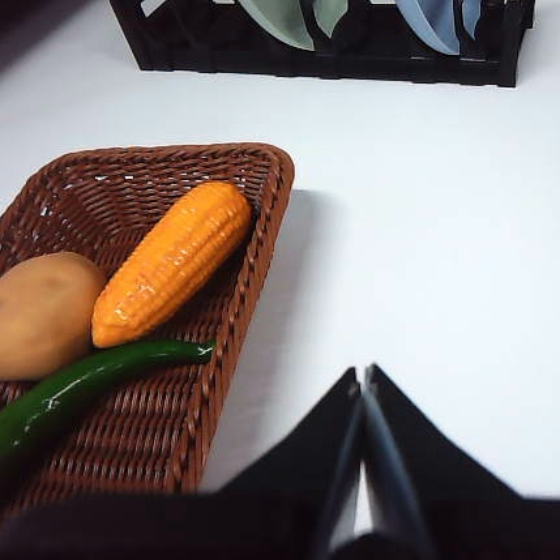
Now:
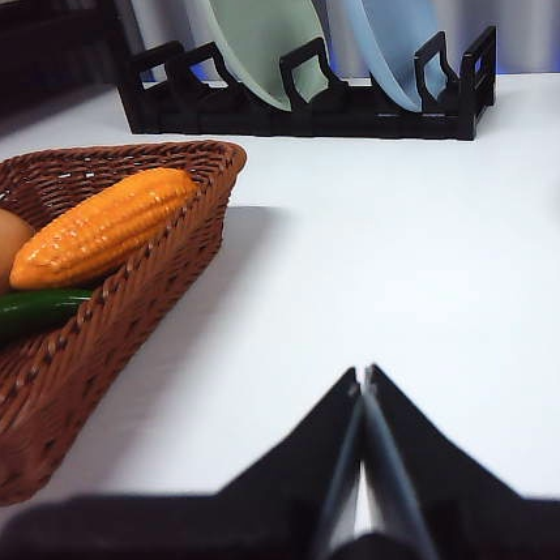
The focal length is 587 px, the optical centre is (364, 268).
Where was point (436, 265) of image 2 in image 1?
[493, 279]
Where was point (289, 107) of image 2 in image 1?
[311, 47]
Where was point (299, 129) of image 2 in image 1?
[323, 70]
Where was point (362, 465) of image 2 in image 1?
on the gripper
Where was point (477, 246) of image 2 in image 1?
[531, 251]
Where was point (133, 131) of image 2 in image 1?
[142, 67]
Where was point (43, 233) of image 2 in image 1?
[114, 287]
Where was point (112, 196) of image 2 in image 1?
[171, 235]
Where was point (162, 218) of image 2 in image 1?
[221, 246]
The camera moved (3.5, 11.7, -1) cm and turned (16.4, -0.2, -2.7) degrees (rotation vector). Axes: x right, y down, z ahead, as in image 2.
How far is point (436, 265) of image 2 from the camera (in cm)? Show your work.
Same point in image 1: (493, 279)
Lens distortion: small
Without the rotation = (493, 279) rotated by (-16.4, 0.2, 2.7) degrees = (497, 459)
Disparity in y = 459 - 265 = 194 px
Pixels from centre = 459 - 268 = 191 px
Depth = (focal length * move down - pixels from centre * move ahead) / disparity = (587 * 11.7 - 191 * (-1)) / 194 = (6867.9 - (-191)) / 194 = 7058.9 / 194 = 36.4 cm
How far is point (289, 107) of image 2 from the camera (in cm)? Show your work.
Same point in image 1: (311, 47)
Lens distortion: small
Without the rotation = (311, 47) rotated by (-16.4, 0.2, 2.7) degrees = (322, 223)
Disparity in y = 223 - 107 = 116 px
Pixels from centre = 223 - 268 = -45 px
Depth = (focal length * move down - pixels from centre * move ahead) / disparity = (587 * 11.7 - (-45) * (-1)) / 116 = (6867.9 - 45) / 116 = 6822.9 / 116 = 58.8 cm
